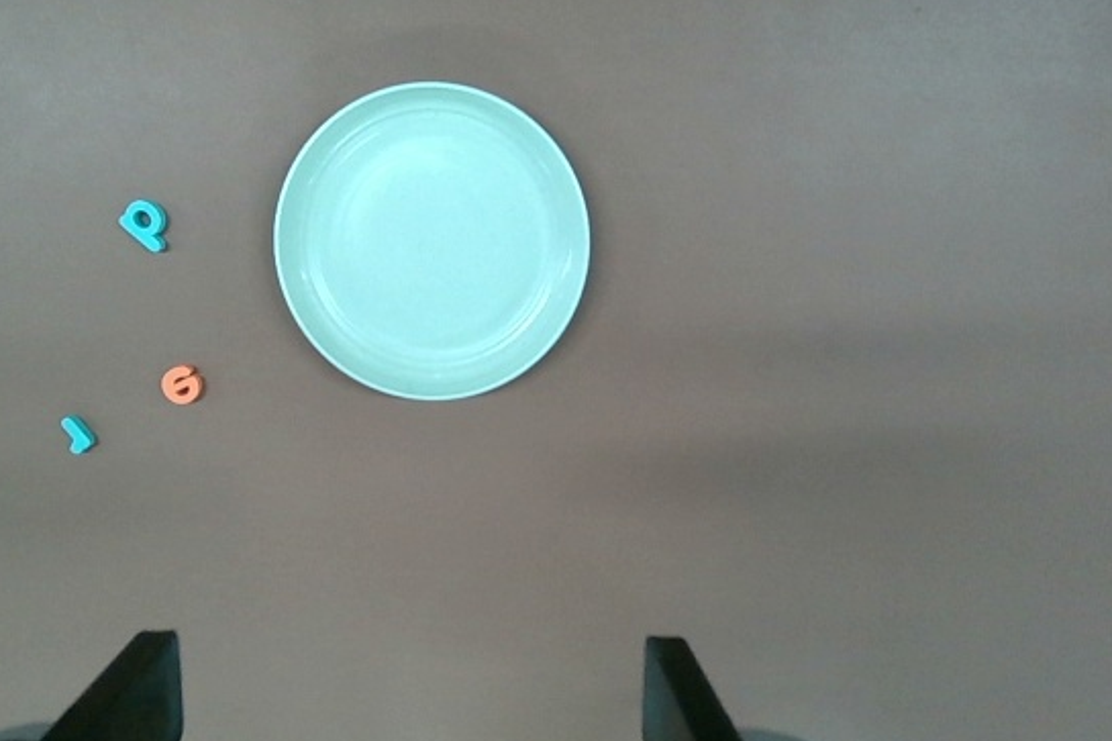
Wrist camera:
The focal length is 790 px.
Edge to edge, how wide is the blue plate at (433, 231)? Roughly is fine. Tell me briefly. 197 mm, roughly.
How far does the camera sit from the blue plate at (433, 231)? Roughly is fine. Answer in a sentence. The depth is 514 mm.
